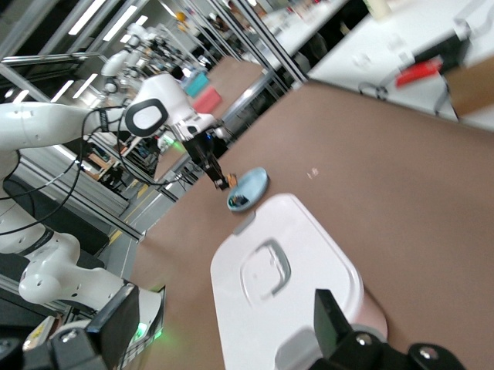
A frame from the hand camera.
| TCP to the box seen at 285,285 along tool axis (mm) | 258 |
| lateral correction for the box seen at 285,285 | right |
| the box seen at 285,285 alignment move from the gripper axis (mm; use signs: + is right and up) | 67, -116 |
